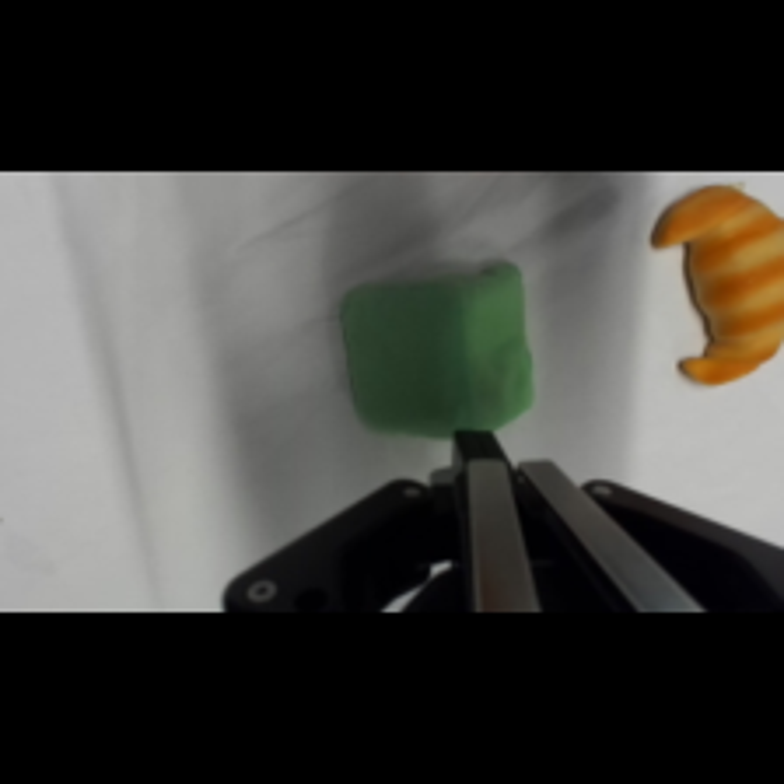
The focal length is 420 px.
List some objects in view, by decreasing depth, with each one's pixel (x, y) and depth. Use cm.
orange croissant: [736, 246], 22.2 cm
green cube: [446, 355], 20.2 cm

